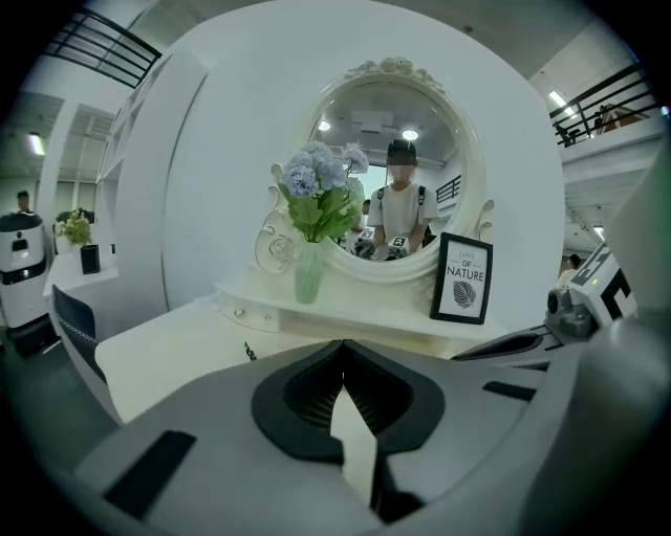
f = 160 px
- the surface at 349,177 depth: 26 centimeters
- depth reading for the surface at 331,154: 22 centimeters
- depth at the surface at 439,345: 31 centimeters
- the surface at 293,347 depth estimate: 31 centimeters
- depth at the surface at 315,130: 37 centimeters
